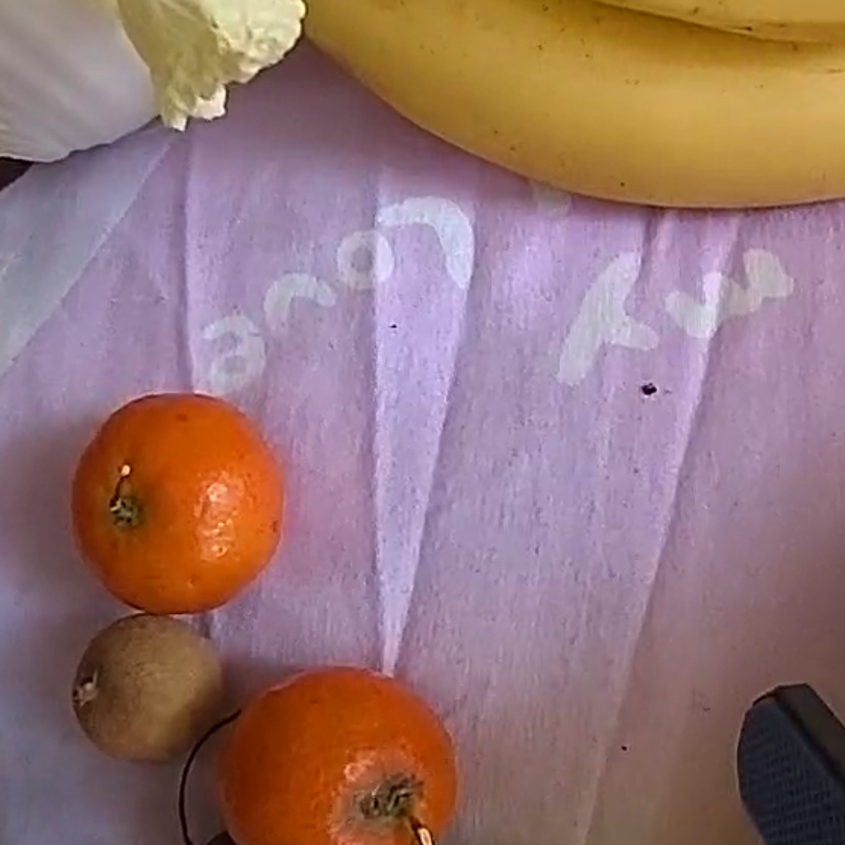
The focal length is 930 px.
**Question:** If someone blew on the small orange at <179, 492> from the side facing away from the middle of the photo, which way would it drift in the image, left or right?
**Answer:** right

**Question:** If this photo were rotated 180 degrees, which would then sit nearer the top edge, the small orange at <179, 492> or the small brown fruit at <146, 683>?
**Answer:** the small brown fruit

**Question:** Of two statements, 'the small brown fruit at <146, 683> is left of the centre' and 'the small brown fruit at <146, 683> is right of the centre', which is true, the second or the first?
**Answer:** the first

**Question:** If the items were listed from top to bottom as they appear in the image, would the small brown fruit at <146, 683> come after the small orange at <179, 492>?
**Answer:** yes

